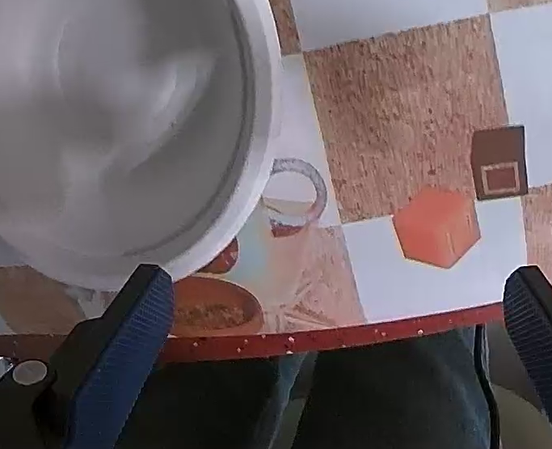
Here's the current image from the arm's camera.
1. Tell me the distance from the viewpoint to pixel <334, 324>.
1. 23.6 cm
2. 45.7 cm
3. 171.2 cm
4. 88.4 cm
1
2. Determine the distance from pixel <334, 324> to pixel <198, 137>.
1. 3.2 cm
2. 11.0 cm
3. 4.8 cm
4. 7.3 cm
2
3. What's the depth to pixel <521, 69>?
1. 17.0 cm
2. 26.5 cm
1
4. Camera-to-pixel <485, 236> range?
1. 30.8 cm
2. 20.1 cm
2
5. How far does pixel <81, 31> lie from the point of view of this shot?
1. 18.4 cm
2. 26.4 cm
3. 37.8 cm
1
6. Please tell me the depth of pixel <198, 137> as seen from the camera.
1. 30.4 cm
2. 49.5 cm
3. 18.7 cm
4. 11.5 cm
3
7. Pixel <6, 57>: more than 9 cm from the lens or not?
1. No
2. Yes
2
